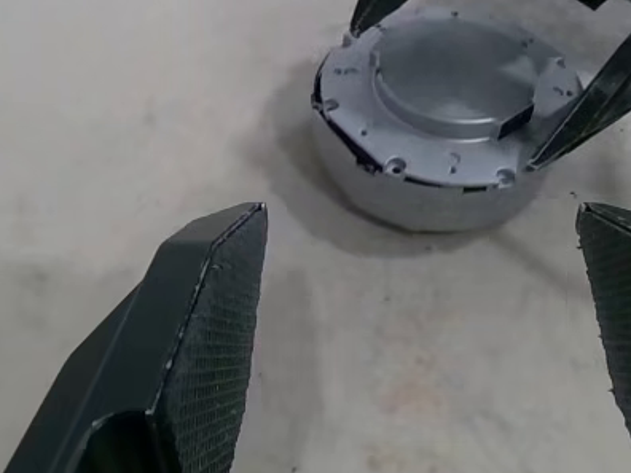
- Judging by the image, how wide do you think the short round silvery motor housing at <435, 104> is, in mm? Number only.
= 78
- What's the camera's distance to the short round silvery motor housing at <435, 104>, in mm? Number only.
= 202
